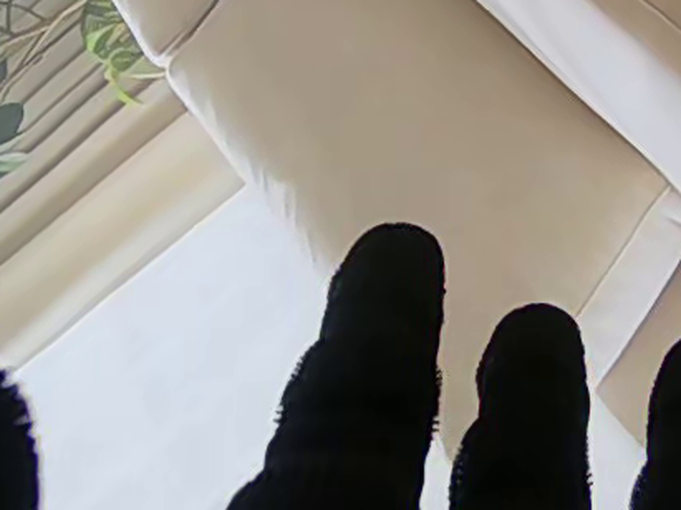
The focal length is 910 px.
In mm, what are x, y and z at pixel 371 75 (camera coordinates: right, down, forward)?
(24, -129, 637)

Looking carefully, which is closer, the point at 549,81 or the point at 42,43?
the point at 549,81

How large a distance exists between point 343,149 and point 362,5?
0.114 meters

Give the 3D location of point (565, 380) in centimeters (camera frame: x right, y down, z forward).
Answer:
(3.2, 1.7, 12.6)

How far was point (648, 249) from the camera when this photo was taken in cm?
55.6

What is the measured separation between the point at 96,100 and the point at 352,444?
0.659 metres

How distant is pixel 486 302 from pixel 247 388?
0.176 metres

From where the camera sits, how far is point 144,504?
653 mm

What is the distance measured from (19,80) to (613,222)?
49.2 cm

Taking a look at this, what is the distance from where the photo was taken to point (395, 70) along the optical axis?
63.2 cm

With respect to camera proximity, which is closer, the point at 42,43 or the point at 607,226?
the point at 607,226

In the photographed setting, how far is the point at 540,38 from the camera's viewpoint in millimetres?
587

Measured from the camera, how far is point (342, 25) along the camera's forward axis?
657 mm

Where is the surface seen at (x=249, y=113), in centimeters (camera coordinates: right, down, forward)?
(-6.3, -10.4, 66.1)

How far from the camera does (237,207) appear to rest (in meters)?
0.662

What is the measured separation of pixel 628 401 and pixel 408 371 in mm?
455

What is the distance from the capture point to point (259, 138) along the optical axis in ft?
2.143

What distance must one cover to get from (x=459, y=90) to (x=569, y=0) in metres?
0.096

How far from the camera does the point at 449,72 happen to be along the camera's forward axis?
0.616m

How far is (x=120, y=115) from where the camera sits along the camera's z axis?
711 millimetres
